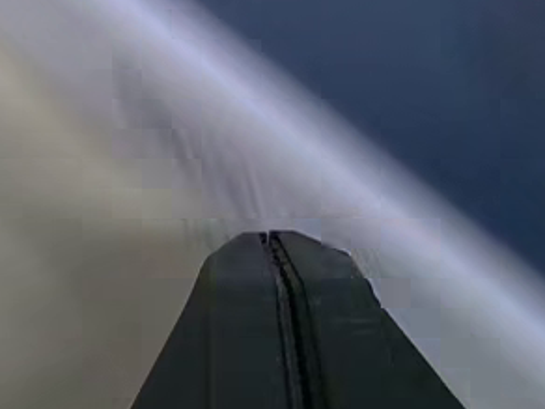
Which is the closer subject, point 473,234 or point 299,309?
point 299,309

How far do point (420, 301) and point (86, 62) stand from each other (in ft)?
0.182

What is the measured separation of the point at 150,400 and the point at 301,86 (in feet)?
0.177

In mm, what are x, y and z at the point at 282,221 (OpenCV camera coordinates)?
(1, 2, 96)

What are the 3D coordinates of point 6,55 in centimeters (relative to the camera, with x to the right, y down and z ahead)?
(-3.9, -2.2, 10.6)

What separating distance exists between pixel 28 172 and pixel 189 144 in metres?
0.024

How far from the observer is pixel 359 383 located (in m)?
0.065

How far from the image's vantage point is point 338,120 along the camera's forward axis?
10.3 centimetres

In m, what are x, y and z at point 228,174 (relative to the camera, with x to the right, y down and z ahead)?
(-0.006, -0.004, 0.098)

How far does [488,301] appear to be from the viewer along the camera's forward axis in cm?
8.7

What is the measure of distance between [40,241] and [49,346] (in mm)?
15

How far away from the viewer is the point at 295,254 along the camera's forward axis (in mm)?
82

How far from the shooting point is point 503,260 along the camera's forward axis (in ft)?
0.314

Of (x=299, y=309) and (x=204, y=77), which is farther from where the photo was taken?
(x=204, y=77)

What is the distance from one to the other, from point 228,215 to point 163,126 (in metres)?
0.015

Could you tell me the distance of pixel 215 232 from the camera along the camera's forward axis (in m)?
0.099

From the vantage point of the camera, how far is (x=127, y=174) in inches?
4.00

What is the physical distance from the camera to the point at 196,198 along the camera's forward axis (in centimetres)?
10.0

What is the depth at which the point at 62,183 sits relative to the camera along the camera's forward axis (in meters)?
0.101
